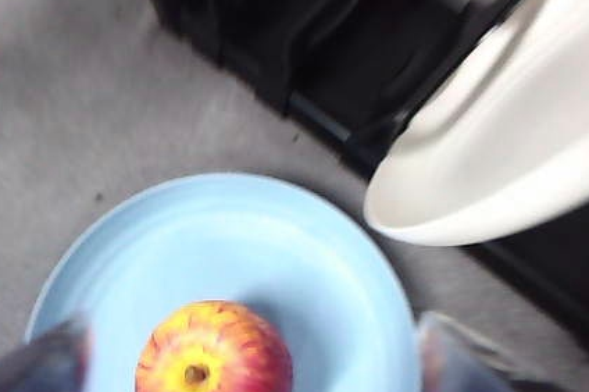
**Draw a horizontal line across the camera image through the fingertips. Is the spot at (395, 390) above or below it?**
below

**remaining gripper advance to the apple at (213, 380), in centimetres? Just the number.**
10

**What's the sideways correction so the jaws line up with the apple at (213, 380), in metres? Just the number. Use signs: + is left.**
+0.02

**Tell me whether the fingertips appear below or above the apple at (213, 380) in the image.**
above

